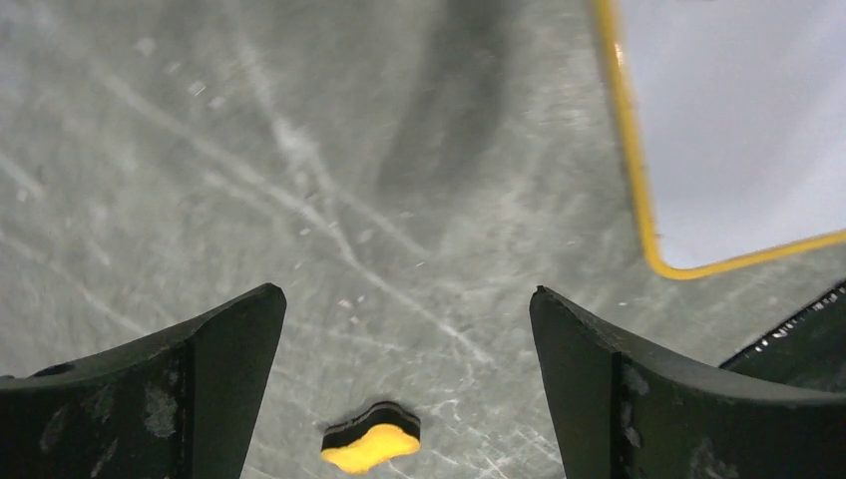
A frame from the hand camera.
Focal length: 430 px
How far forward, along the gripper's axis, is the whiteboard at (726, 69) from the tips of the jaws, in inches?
approximately 2.5 in
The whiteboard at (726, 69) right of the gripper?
yes
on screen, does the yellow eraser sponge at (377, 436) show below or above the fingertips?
below
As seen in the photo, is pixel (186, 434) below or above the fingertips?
below
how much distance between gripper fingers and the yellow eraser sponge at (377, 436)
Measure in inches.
approximately 6.8 in
